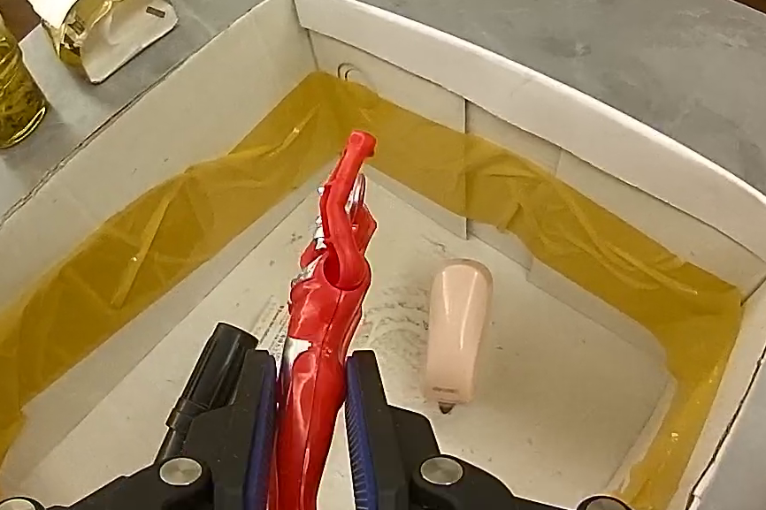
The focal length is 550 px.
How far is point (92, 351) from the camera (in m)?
0.250
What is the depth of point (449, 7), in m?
0.384
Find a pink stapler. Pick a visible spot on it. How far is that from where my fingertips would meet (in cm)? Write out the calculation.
Where the fingertips would meet: at (311, 376), depth ≈ 12.9 cm
Pink stapler: at (455, 335), depth ≈ 20.7 cm
Forward = object depth - fingertip depth = 20.7 - 12.9 = 7.8 cm
Right of the fingertips ≈ 5.7 cm
Down from the fingertips ≈ 0.7 cm
Distance = sqrt(forward^2 + right^2 + down^2) = sqrt(7.8^2 + 5.7^2 + 0.7^2) = 9.7 cm
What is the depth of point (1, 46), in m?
0.371
